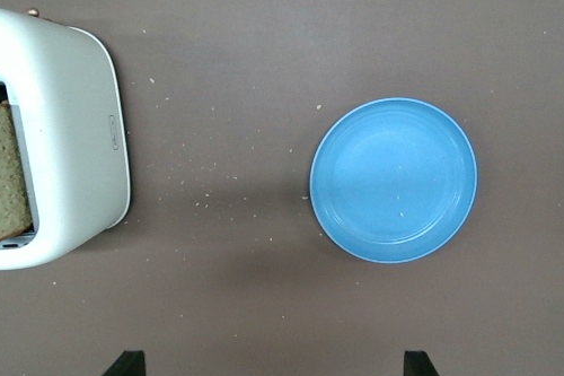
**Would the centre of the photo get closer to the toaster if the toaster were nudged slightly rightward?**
Yes.

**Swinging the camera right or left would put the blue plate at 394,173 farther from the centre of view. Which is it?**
Left.

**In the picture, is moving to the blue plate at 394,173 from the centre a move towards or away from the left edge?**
Away from.

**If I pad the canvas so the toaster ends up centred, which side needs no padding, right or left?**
Right.

